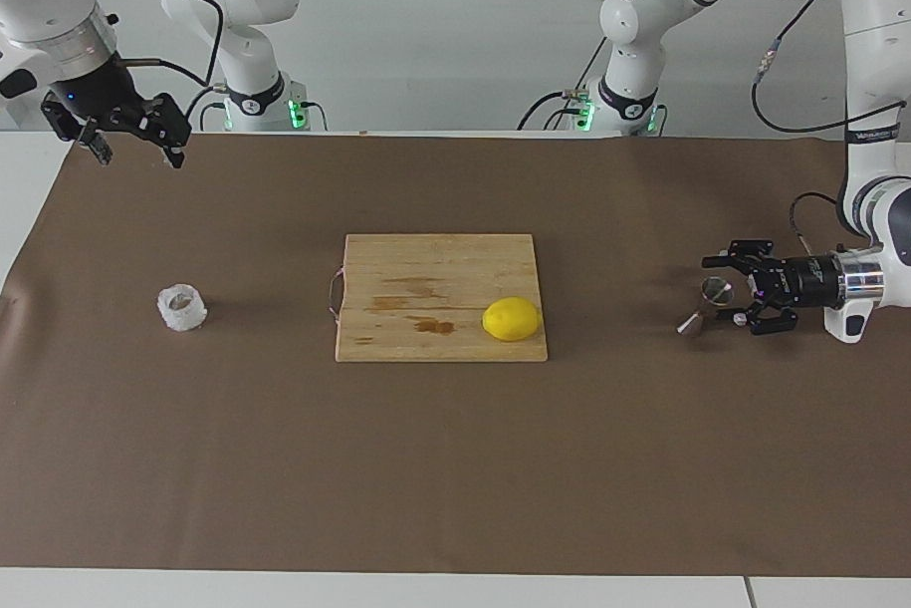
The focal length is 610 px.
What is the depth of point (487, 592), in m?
0.771
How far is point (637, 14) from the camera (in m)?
1.086
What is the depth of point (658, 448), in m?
0.881
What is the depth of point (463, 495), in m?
0.840
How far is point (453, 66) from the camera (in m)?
1.868
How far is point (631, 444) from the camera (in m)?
0.885
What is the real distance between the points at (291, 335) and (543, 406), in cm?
40.9
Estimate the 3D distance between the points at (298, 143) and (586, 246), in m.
0.606
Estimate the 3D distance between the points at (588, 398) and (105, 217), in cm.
89.8
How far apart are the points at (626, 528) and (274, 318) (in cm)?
60.6
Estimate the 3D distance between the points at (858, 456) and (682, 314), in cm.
30.4
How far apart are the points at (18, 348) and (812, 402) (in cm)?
122.7
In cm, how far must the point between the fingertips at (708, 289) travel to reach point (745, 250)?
8.8
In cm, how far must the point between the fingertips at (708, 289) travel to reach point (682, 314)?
10.1
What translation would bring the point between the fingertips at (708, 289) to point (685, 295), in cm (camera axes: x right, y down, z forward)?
1.1, 1.7, 10.9
